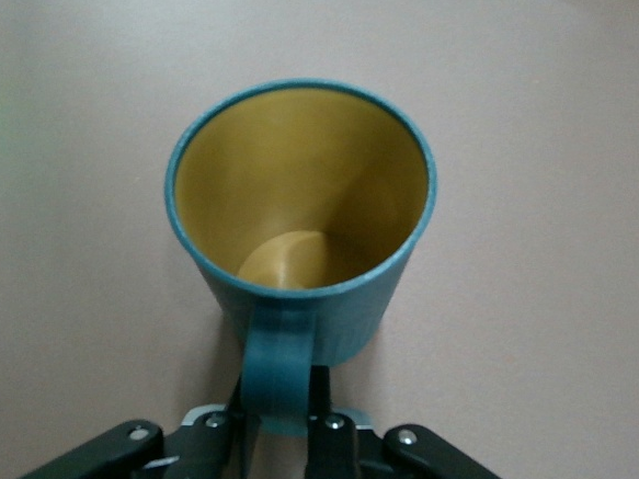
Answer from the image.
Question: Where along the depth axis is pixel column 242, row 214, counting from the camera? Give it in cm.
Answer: 18.9

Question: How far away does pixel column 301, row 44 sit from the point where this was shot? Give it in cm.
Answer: 31.7

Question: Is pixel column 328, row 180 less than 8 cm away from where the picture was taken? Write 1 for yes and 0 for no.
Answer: 0

